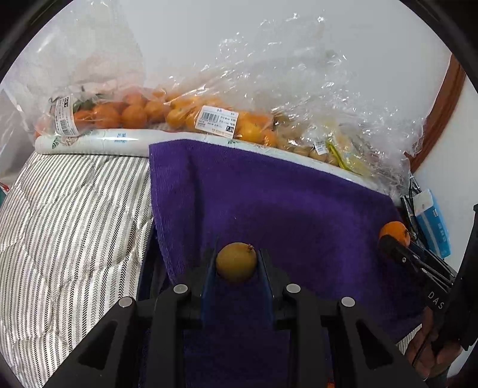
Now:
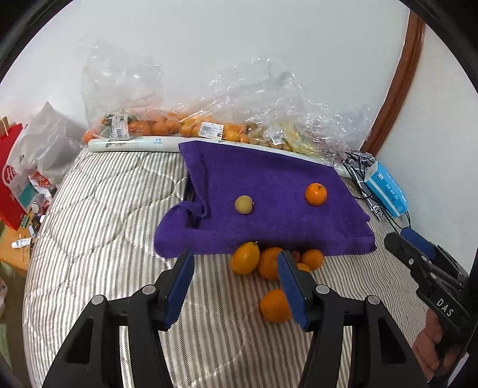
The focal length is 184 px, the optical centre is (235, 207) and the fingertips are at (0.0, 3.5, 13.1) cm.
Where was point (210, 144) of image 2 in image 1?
[211, 147]
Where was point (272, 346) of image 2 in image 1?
out of view
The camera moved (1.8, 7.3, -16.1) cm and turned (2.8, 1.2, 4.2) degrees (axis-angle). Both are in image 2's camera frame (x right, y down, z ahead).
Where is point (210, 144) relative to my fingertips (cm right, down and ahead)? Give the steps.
Same point in image 1: (211, 147)
Lens distortion: too large to triangulate
Depth by eye ~ 33.4 cm
Right of the camera ~ -4.9 cm
Down from the camera ~ -12.0 cm
Offset = (right, down, depth) - fingertips = (-4.9, -12.0, 33.4) - (0.0, 3.5, 13.1) = (-4.9, -15.5, 20.3) cm
Between the fingers? no
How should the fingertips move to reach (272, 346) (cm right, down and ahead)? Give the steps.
Same point in image 1: out of view, so can't triangulate
Depth by eye ~ 16.3 cm
Right of the camera ~ 4.2 cm
Down from the camera ~ 16.0 cm
Offset = (right, down, depth) - fingertips = (4.2, 16.0, 16.3) - (0.0, 3.5, 13.1) = (4.2, 12.5, 3.2) cm
Between the fingers? no
